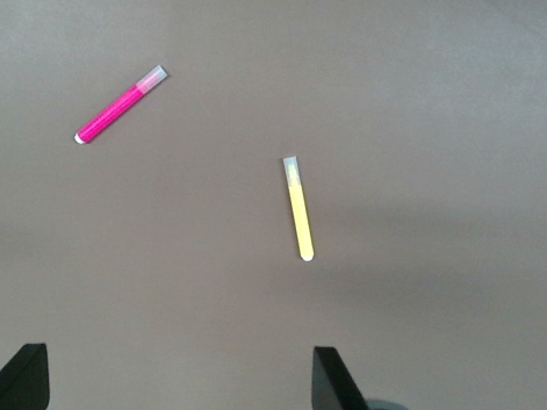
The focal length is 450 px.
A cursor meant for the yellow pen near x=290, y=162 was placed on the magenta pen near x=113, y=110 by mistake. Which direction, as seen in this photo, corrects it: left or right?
right
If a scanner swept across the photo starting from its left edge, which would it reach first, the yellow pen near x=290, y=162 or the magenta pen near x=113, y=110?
the magenta pen
